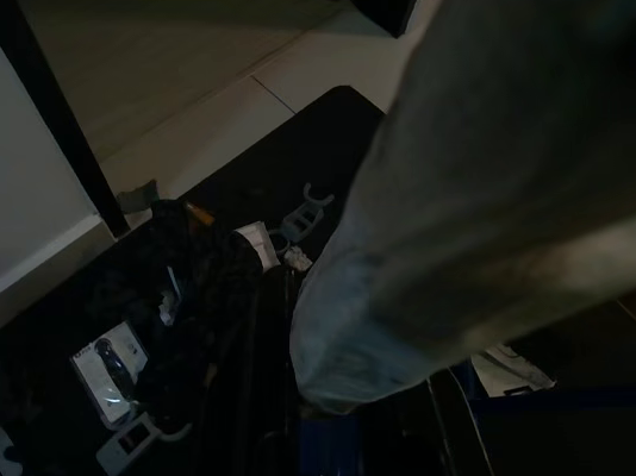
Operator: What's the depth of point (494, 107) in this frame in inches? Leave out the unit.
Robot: 2.7
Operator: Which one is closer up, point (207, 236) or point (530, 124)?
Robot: point (530, 124)
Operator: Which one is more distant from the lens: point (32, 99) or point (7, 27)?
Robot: point (32, 99)
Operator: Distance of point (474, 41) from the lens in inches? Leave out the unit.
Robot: 2.7
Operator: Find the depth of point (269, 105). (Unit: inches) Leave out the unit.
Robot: 40.1
